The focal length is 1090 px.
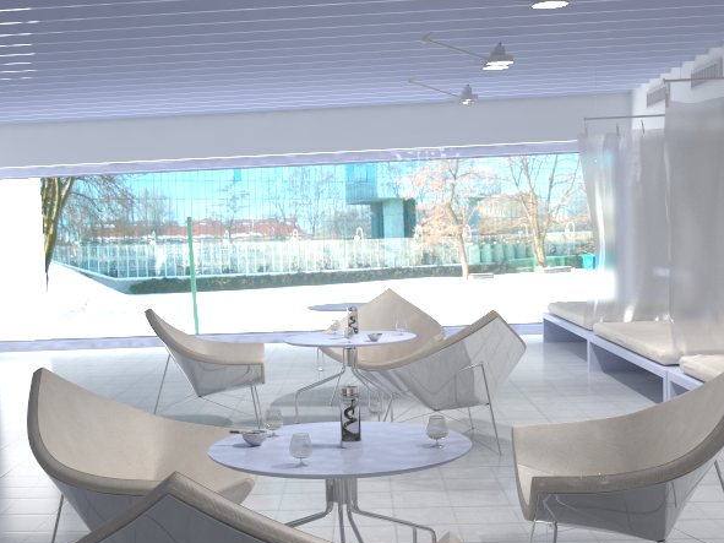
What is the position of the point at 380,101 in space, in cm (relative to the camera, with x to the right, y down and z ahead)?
(17, -170, 1107)

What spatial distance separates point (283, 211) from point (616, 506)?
10318 mm

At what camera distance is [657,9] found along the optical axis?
6.91 m

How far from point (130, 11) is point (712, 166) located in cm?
345

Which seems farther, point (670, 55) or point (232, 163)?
point (232, 163)

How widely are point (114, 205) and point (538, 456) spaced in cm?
1018

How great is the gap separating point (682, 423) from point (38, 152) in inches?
361

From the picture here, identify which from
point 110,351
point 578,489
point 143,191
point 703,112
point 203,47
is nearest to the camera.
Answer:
point 578,489

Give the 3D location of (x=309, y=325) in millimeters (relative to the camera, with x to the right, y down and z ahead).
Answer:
(-649, 663, 13327)

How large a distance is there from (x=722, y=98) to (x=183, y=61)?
12.1ft

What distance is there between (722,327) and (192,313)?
798cm

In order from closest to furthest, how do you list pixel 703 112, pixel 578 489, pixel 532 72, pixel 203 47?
pixel 578 489 → pixel 703 112 → pixel 203 47 → pixel 532 72

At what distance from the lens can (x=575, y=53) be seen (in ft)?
28.3

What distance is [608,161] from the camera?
8669mm

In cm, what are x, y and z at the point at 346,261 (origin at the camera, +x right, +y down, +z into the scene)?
(-20, -12, 1329)

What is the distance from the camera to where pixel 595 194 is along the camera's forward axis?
28.6 feet

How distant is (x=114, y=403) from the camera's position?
400cm

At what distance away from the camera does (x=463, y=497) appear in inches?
190

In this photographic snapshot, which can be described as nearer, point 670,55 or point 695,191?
point 695,191

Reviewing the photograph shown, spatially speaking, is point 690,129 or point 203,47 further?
point 203,47

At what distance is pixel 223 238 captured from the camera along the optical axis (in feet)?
43.6

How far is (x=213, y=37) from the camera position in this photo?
284 inches

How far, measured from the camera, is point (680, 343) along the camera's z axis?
648cm
